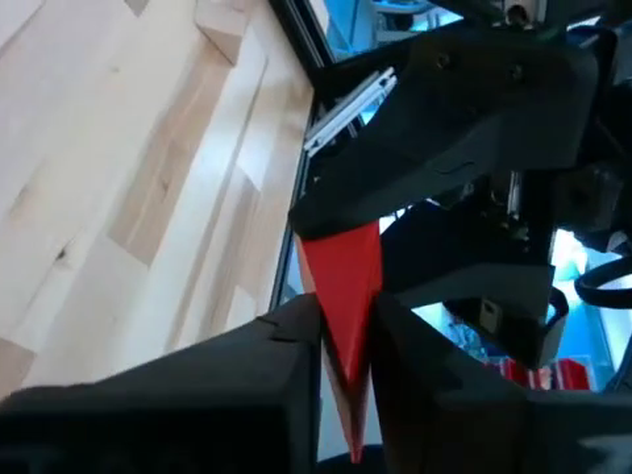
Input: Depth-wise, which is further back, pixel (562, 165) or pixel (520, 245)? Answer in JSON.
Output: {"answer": "pixel (520, 245)"}
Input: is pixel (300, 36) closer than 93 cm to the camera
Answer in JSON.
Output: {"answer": true}
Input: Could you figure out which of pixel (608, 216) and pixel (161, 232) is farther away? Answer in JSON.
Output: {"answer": "pixel (161, 232)"}
